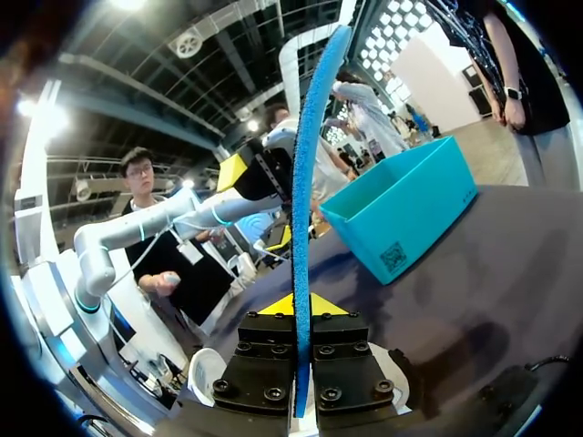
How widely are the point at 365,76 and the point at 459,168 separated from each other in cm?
762.0

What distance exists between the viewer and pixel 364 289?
1.126 ft

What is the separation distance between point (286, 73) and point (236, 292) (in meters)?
6.07

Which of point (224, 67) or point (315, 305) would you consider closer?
point (315, 305)

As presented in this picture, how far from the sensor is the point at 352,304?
0.33 meters

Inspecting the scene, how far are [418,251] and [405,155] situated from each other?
1.018ft

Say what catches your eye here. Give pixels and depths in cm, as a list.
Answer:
- insole [305, 182]: 6.6 cm

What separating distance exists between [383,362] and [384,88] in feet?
24.60

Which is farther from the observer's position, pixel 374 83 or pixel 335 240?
pixel 374 83

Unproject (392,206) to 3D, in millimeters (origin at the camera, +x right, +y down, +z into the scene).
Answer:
(139, -28, 281)

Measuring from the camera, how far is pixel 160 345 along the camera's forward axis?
1.71 meters

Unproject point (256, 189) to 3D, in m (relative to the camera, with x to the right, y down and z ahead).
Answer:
(-0.079, -0.056, 0.304)

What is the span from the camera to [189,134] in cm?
481.6

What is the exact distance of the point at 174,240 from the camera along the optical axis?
0.77 m

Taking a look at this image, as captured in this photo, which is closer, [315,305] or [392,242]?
[315,305]

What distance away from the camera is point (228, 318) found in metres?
0.69

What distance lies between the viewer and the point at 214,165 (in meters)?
6.72

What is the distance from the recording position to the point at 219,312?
0.82m
